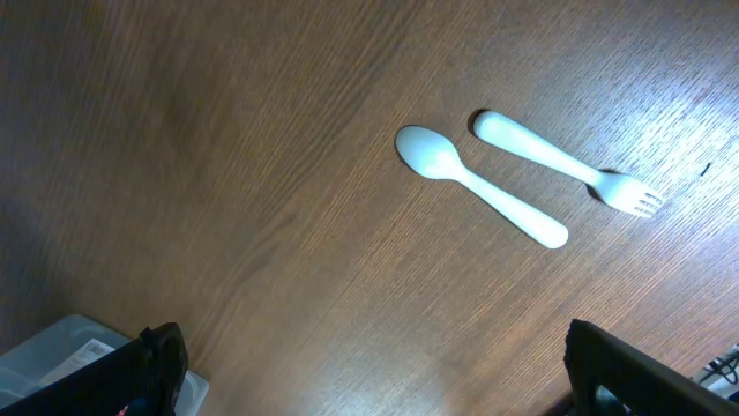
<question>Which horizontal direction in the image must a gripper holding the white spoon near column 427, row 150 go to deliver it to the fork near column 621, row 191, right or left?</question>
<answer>right</answer>
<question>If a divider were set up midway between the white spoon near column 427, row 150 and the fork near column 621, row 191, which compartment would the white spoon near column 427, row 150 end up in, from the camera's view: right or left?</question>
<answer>left</answer>
